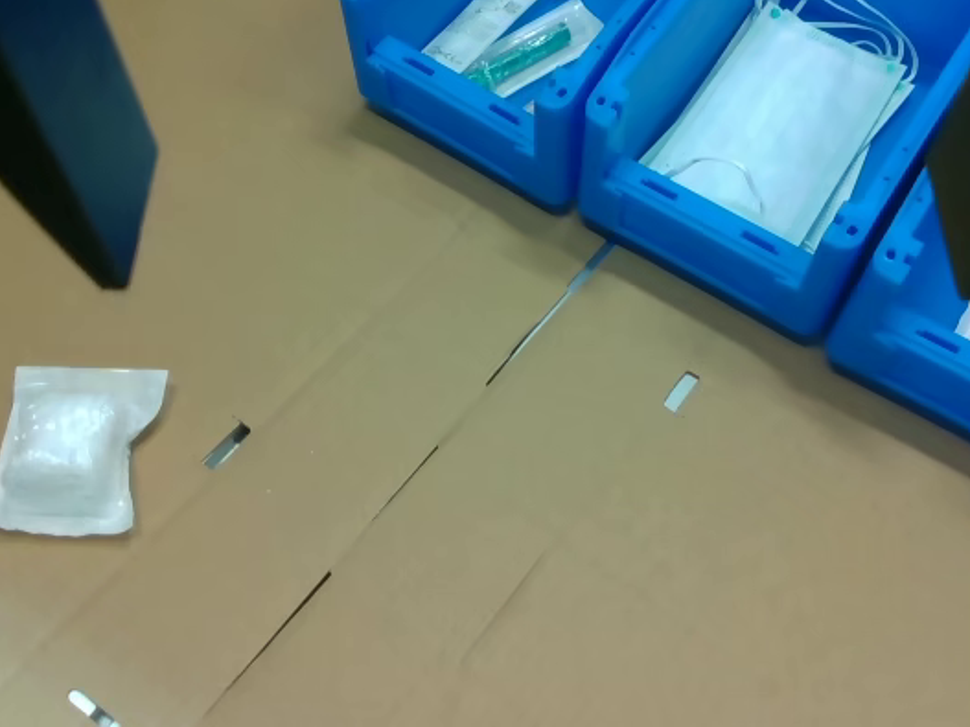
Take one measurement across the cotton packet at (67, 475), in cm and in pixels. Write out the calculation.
Real size ≈ 8.0 cm
Edge pixels: (54, 535), (93, 368)
Size in the image = √((93 - 54)² + (535 - 368)²) = 171 px
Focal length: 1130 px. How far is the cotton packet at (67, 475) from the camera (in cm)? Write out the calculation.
Distance from the camera = focal length × real size / size in the image = 1130 × 8.0 / 171 = 52.9 cm
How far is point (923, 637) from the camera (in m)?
0.52
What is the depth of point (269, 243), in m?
0.63
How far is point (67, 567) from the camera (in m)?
0.51
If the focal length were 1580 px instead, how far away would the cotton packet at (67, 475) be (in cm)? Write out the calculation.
Distance from the camera = focal length × real size / size in the image = 1580 × 8.0 / 171 = 73.9 cm
